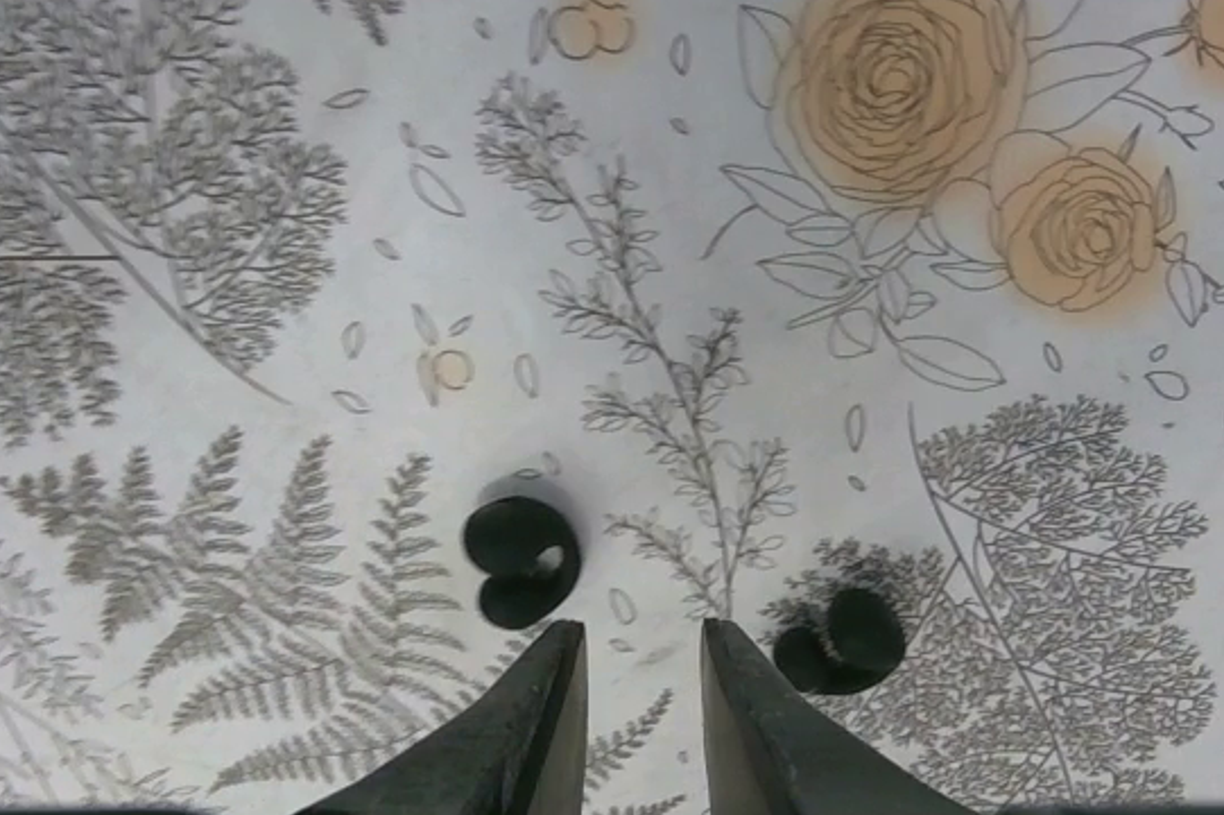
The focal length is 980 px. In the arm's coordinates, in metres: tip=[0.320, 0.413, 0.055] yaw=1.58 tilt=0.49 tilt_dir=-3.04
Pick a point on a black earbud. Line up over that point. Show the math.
Black earbud: pixel (521, 542)
Where the gripper would land: (656, 520)
Offset right in the picture ≈ -0.027 m
Offset up in the picture ≈ -0.004 m
Picture right, in the arm's axes = (cos(yaw), sin(yaw)) = (cos(1.58), sin(1.58)) = (-0.009, 1.000)
Picture up, in the arm's axes = (-sin(yaw), cos(yaw)) = (-1.000, -0.009)
Move = offset right · picture right + offset up · picture up = -0.027 · (-0.009, 1.000) + (-0.004) · (-1.000, -0.009) = (0.004, -0.027) m
Goal = tip + move = (0.320, 0.413) + (0.004, -0.027) = (0.324, 0.386) m
Length of the move = √(0.004² + (-0.027)²) = 0.027 m
Already lined up (within 0.02 m)? 0.027 ≥ 0.02, so no
